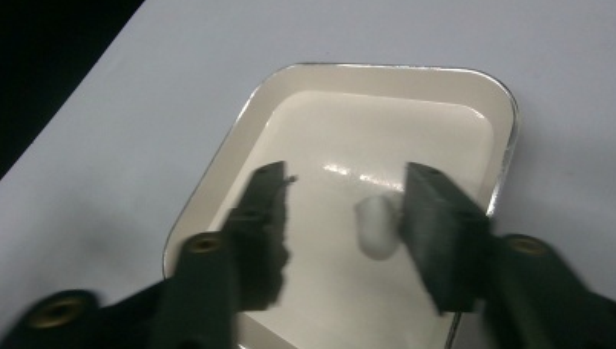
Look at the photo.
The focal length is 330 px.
Operator: How far does the tray at (218,179) lie from the point of view of this shot? Spell it out.
Robot: Twenty centimetres
Operator: Could you work out the distance between pixel (584,118) and the tray at (218,179)? Spell it out.
Robot: Eighteen centimetres
Operator: Please tell me whether pixel (209,149) or pixel (468,156) is farther from the camera.
Robot: Pixel (209,149)
Operator: Please tell me the depth of pixel (454,97) as seen from the camera. Spell it out.
Robot: Sixteen centimetres
Operator: I want to know how far pixel (206,155) is from pixel (396,98). Spell it out.
Robot: Fourteen centimetres
Operator: In terms of distance from the camera, does pixel (584,118) exceed pixel (457,106)? Reply YES or NO.
Robot: NO
